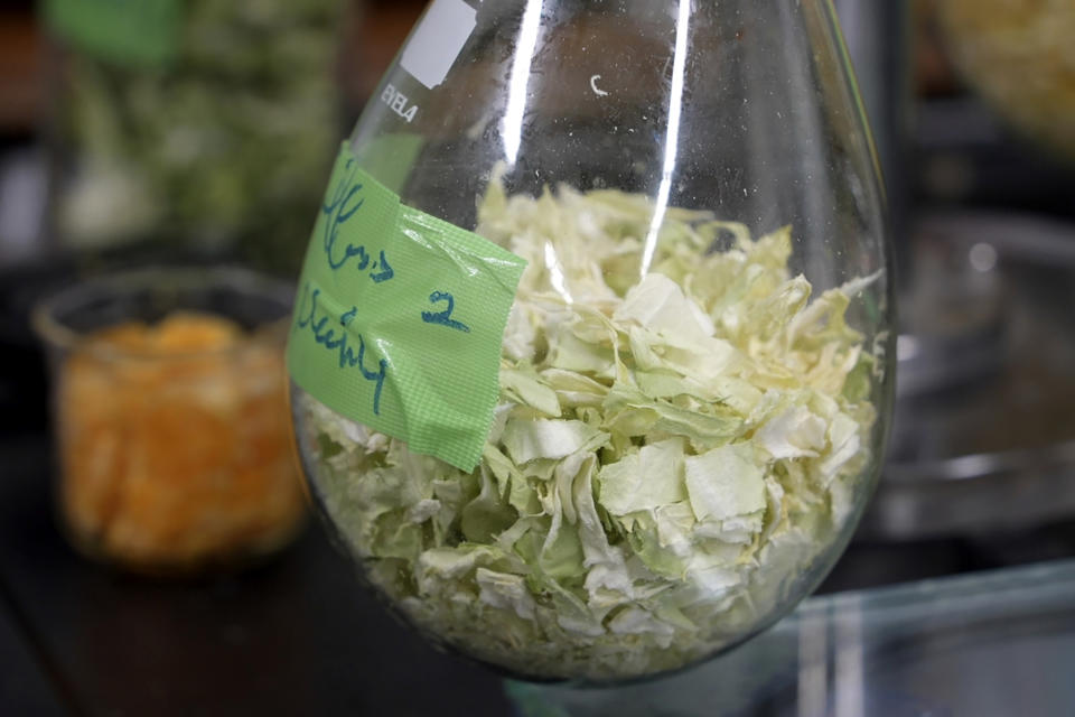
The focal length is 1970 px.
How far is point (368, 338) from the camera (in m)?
0.424
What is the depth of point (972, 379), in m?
0.657
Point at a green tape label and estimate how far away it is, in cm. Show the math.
Pixel: (402, 318)
Edges: (342, 148), (463, 468)
Apparent span = √((463 − 342)² + (468 − 148)²) = 342 px
Physical span ≈ 7.3 cm
Depth = focal length × physical span / apparent span = 1970 × 7.3 / 342 = 42.0 cm
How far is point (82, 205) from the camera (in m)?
0.737
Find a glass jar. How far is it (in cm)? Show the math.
Pixel: (173, 419)
Edges: (150, 271), (197, 571)
Apparent span = √((197 − 150)² + (571 − 271)²) = 304 px
Physical span ≈ 9.2 cm
Depth = focal length × physical span / apparent span = 1970 × 9.2 / 304 = 59.6 cm
